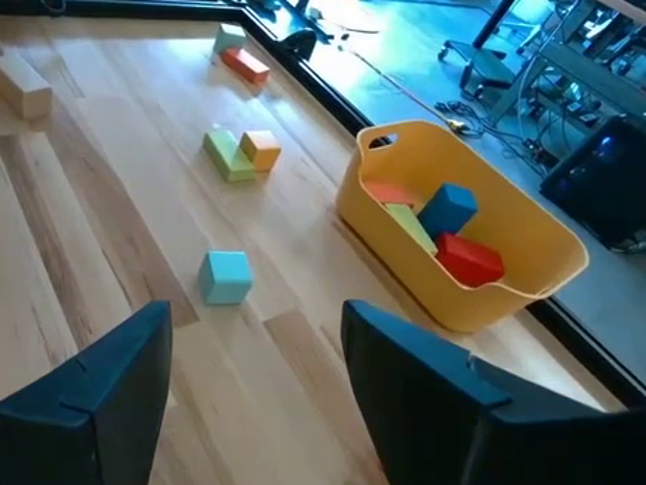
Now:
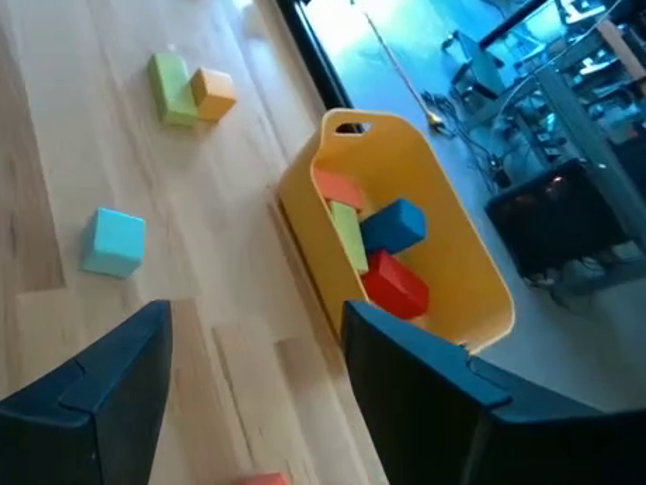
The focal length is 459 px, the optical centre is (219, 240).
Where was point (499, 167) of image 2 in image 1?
[539, 149]
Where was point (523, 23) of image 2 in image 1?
[509, 12]
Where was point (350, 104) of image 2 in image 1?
[373, 126]
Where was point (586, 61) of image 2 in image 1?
[587, 25]
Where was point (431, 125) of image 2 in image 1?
[455, 130]
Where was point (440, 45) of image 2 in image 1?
[436, 58]
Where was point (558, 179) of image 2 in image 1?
[606, 140]
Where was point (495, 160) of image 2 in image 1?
[532, 144]
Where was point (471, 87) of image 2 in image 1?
[480, 85]
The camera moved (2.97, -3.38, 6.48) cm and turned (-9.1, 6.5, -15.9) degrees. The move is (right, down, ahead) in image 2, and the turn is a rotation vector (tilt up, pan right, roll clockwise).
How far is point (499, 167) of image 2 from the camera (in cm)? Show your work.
In image 1: (539, 149)
Lens distortion: small
Corrected for the turn = (539, 149) rotated by (9.1, -6.5, 15.9) degrees = (496, 163)
Parallax in y = 163 - 167 = -4 px, too small to triangulate
Estimated depth: about 283.7 cm
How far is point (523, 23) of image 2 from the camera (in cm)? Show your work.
In image 1: (509, 12)
Lens distortion: small
Corrected for the turn = (509, 12) rotated by (9.1, -6.5, 15.9) degrees = (520, 20)
Parallax in x = 520 - 523 = -3 px, too small to triangulate
Estimated depth: about 325.3 cm
